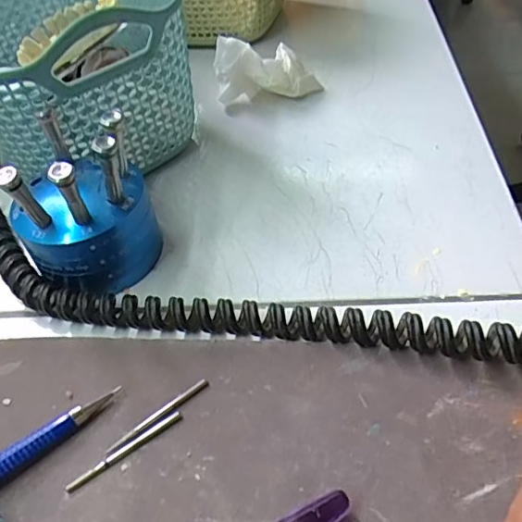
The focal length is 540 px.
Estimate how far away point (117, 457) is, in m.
0.19
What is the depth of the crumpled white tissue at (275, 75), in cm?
33.3
